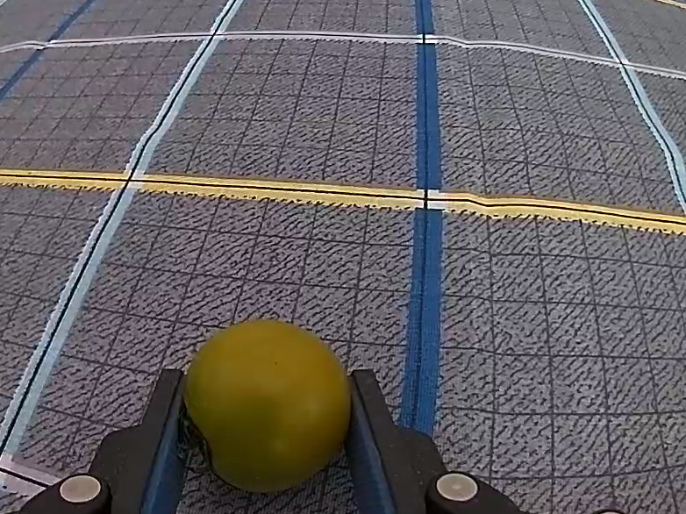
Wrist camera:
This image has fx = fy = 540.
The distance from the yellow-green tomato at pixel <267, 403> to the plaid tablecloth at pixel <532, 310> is 3.4 inches.
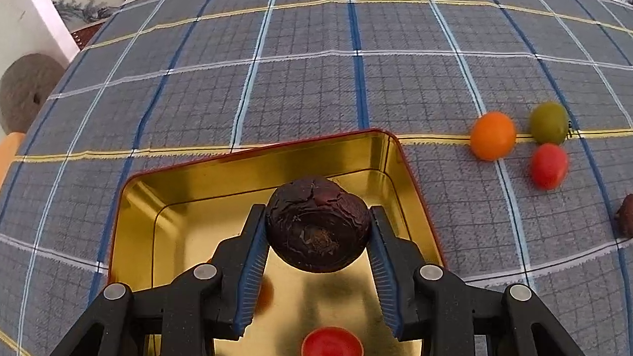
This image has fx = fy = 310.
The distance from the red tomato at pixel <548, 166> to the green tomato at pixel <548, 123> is 1.6 inches.
